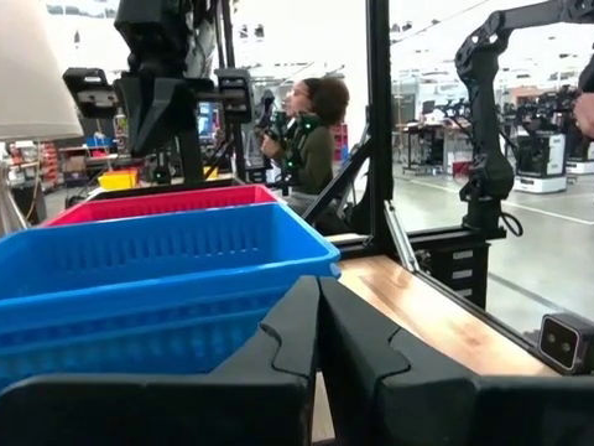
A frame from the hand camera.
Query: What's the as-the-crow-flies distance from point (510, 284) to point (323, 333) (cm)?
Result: 310.3 cm.
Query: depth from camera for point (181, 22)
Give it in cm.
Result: 37.5 cm.
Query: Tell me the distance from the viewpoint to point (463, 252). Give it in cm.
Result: 85.6 cm.
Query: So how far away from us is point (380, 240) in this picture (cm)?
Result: 82.2 cm.
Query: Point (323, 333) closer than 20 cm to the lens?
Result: Yes.
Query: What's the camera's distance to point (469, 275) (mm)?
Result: 864 mm.
